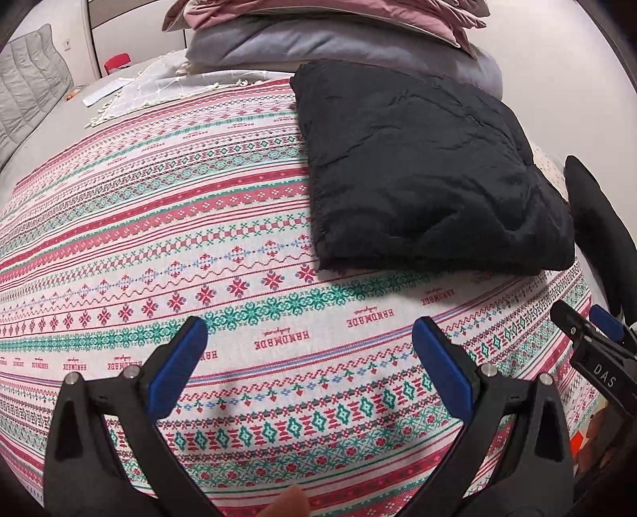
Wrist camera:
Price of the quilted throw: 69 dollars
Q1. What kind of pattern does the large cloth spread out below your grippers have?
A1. It has a striped, festive pattern in red, green and white, with some blue.

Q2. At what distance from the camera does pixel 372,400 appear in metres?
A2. around 0.159 metres

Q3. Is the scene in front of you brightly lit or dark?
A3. The scene is brightly lit.

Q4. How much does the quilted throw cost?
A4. The quilted throw costs 69 dollars.

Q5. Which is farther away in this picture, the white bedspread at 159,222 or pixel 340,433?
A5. the white bedspread at 159,222

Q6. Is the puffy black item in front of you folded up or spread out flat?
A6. It is folded up into a rough square bundle.

